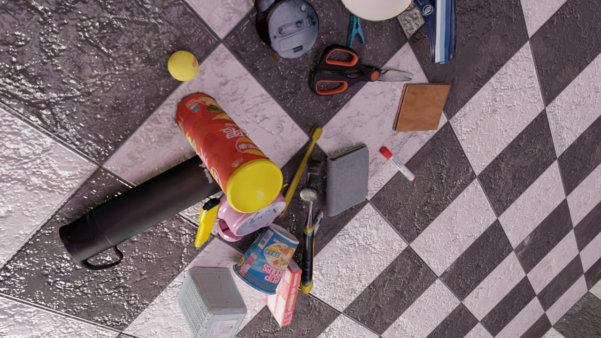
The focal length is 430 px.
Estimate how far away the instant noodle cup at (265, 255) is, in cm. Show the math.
Opposite edges: (290, 232), (249, 285)
Actual size across the view ≈ 12.7 cm
Size in the image = √((290 - 249)² + (285 - 232)²) = 67 px
Depth = focal length × actual size / size in the image = 430 × 12.7 / 67 = 81.5 cm
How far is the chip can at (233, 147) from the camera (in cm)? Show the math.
Opposite edges: (178, 103), (272, 202)
Actual size across the view ≈ 18.2 cm
Size in the image = √((272 - 178)² + (202 - 103)²) = 137 px
Depth = focal length × actual size / size in the image = 430 × 18.2 / 137 = 57.1 cm
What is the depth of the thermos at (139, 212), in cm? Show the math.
Opposite edges: (71, 256), (211, 175)
Actual size across the view ≈ 24.5 cm
Size in the image = √((211 - 71)² + (256 - 175)²) = 162 px
Depth = focal length × actual size / size in the image = 430 × 24.5 / 162 = 65.0 cm
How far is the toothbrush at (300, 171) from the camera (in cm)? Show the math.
Opposite edges: (318, 126), (280, 215)
Actual size across the view ≈ 18.0 cm
Size in the image = √((318 - 280)² + (215 - 126)²) = 97 px
Depth = focal length × actual size / size in the image = 430 × 18.0 / 97 = 79.8 cm
